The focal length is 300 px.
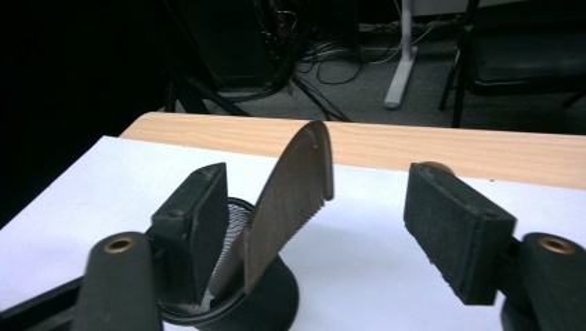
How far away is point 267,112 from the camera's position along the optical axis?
63.68 inches

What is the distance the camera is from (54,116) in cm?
111.1

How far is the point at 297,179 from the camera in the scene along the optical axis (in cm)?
12.3

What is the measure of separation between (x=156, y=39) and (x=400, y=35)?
4.493 feet

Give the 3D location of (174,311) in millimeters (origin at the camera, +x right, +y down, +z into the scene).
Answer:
(-71, 88, 180)

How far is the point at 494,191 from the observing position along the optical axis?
27.9 centimetres

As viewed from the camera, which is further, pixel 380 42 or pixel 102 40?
pixel 380 42

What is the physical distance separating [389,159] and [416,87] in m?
1.232

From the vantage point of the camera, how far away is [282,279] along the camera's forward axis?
22.9cm

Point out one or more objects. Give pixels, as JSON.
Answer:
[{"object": "comb", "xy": [290, 200]}]

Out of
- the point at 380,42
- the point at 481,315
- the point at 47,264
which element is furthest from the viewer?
the point at 380,42

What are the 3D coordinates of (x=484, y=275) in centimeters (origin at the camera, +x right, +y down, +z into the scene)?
(4.4, 2.5, 6.8)

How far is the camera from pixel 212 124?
51.8 centimetres

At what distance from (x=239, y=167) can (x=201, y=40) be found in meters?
1.352

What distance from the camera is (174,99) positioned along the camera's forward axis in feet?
4.848

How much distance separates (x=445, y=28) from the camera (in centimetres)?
173.7

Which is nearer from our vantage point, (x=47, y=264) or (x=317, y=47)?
(x=47, y=264)

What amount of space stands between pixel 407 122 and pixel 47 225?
49.19 inches
